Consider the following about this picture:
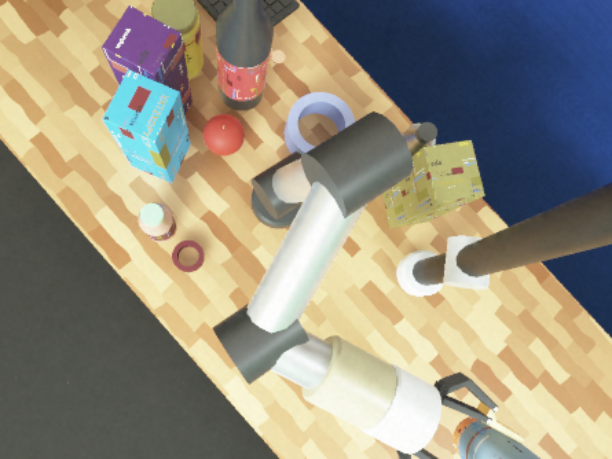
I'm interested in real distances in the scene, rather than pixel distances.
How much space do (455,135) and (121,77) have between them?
962 millimetres

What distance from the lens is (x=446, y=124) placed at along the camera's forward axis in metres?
1.396

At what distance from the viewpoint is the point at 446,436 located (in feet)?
2.671

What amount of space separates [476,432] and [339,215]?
1.127 ft

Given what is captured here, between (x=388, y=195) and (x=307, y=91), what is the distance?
0.734 ft

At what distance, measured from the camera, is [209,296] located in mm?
795

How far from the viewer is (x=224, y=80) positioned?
76.3 cm

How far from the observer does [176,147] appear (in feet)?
2.437

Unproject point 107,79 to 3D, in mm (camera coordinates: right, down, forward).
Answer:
(-319, -242, 827)

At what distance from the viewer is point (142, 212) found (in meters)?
0.692

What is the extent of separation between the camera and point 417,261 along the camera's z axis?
2.677 feet

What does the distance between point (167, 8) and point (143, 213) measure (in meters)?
0.282

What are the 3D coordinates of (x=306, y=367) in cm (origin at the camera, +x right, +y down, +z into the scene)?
(0.0, 13.5, 50.9)

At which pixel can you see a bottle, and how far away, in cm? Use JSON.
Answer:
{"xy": [244, 41], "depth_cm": 65.3}

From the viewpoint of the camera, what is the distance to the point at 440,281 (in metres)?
0.734
